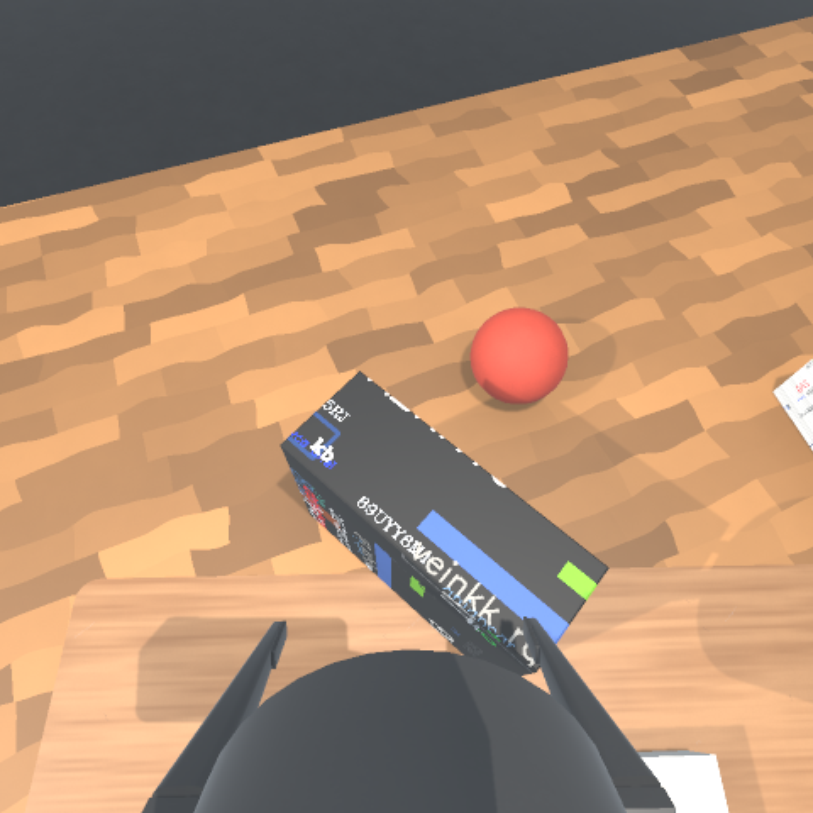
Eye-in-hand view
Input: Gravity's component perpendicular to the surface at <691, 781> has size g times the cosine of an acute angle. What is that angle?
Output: ~0 deg
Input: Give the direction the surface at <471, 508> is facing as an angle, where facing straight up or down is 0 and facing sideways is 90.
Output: ~0 deg
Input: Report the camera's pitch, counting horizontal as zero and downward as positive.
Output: ~63 deg
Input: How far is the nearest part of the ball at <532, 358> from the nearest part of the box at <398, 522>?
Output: ~6.9 cm
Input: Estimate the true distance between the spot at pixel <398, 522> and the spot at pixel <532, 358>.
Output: ~13.5 cm
